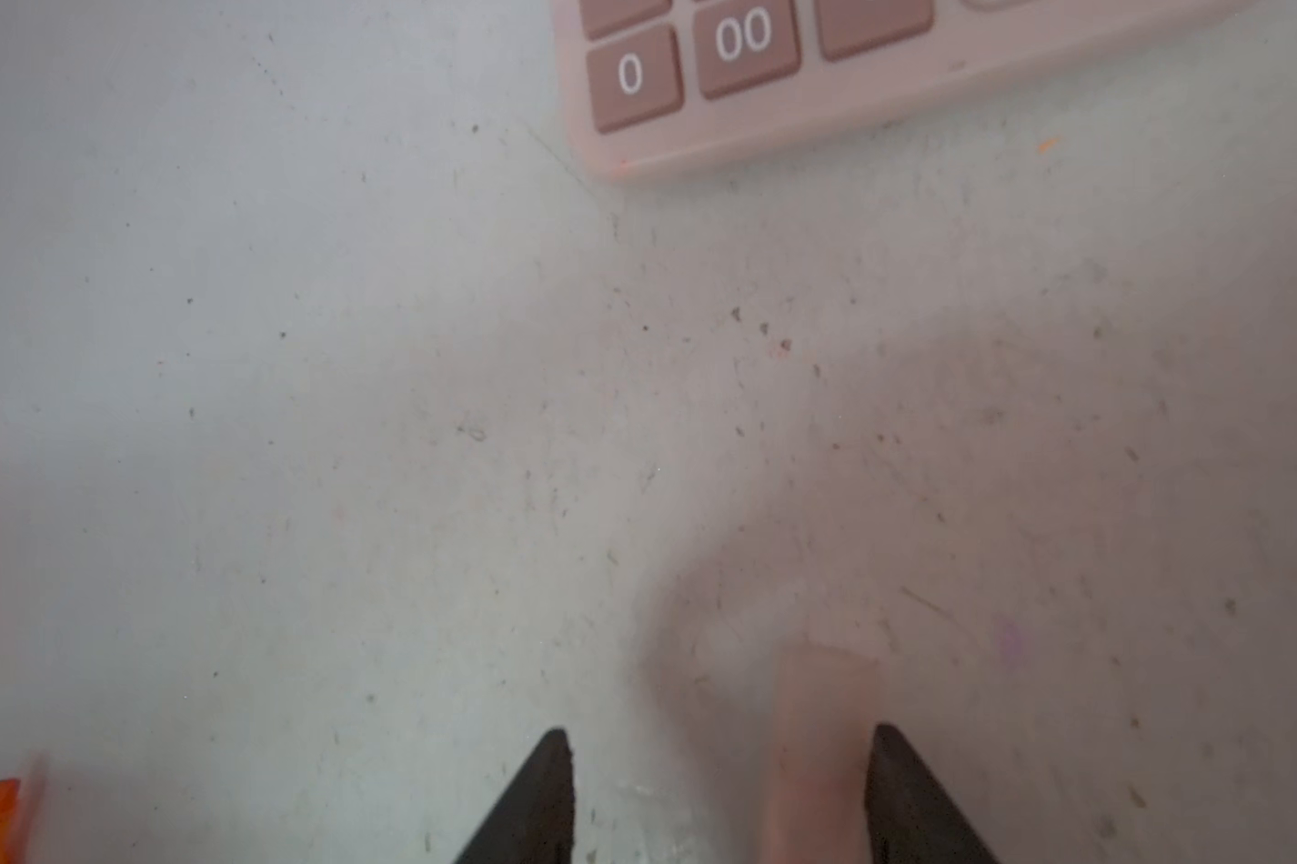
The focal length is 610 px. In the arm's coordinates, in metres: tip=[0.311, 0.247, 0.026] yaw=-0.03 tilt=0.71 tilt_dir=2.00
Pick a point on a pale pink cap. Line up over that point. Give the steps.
Pale pink cap: at (815, 795)
Spot straight below the gripper: (731, 730)
Error right in the image ≈ 0.015 m
Error up in the image ≈ -0.009 m
Image right, in the arm's axes = (cos(yaw), sin(yaw)) = (cos(-0.03), sin(-0.03)) = (1.000, -0.030)
Image up, in the arm's axes = (-sin(yaw), cos(yaw)) = (0.030, 1.000)
Move = error right × image right + error up × image up = 0.015 × (1.000, -0.030) + (-0.009) × (0.030, 1.000) = (0.015, -0.009) m
New position = tip + move = (0.311, 0.247) + (0.015, -0.009) = (0.326, 0.238) m
Length of the move = √(0.015² + (-0.009)²) = 0.017 m
Lined up before the move (within 0.02 m)? 0.017 < 0.02, so yes
